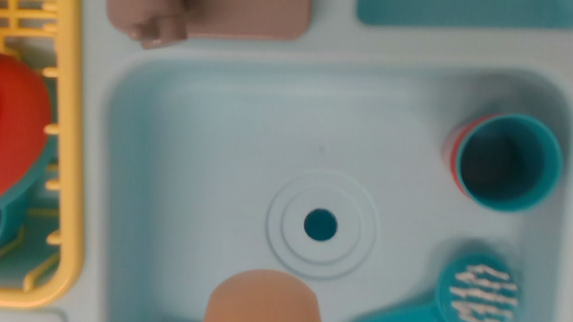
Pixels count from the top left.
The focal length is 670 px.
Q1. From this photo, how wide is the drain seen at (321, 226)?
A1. about 5.8 cm

